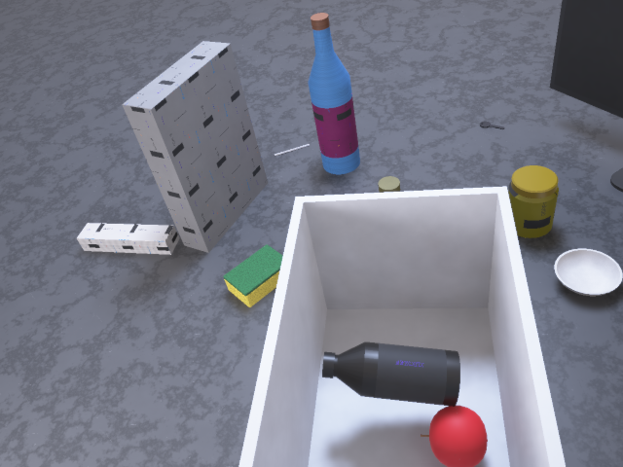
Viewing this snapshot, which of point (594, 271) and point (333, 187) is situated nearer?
point (594, 271)

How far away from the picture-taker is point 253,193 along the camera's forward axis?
1.081m

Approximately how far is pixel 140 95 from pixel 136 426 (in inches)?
18.69

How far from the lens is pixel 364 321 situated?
0.830 meters

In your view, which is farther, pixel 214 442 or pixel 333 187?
pixel 333 187

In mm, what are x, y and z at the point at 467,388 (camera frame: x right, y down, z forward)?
(203, 201, 726)

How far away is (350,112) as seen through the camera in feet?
3.370

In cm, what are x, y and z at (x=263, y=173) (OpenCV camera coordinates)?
(-9.4, -11.7, 109.6)

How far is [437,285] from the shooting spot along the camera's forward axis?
79.1 cm

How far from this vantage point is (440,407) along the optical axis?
713 millimetres

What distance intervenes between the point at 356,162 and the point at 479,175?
0.767 feet

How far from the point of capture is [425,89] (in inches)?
50.58

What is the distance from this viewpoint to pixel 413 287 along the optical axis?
80.0 cm

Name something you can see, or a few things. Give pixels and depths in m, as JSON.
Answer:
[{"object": "sponge", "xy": [255, 275], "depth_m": 0.890}, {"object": "jar", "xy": [533, 200], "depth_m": 0.845}, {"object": "bottle", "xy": [332, 103], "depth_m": 0.996}]

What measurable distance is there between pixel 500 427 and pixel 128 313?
594 mm

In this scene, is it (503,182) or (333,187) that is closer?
(503,182)

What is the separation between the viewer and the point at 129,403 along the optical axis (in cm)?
79.6

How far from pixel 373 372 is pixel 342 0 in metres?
1.424
